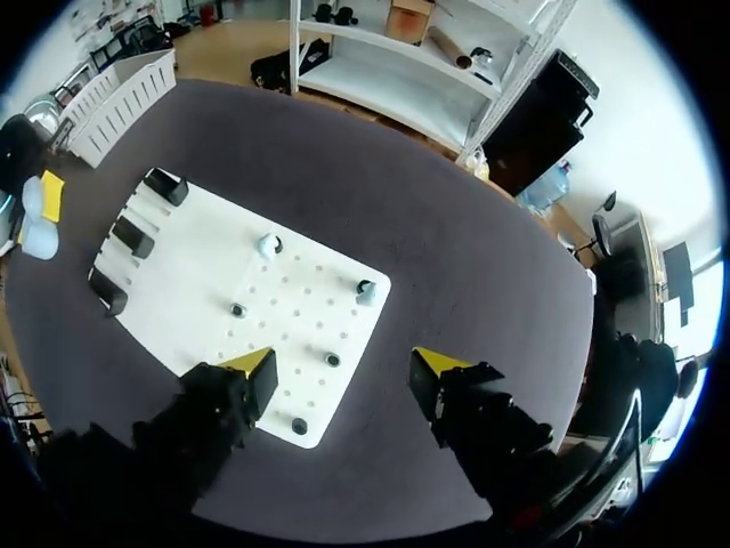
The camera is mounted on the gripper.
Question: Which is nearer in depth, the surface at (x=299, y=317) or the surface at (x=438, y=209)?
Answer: the surface at (x=299, y=317)

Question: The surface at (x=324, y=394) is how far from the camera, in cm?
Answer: 16.7 cm

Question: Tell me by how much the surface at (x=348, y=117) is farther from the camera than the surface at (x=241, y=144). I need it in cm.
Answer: 3.6 cm

